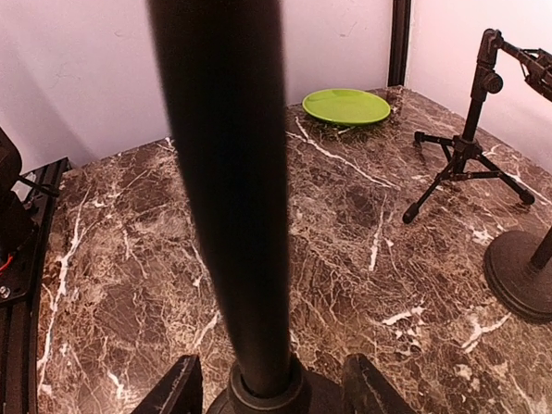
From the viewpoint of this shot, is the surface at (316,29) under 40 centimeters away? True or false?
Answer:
False
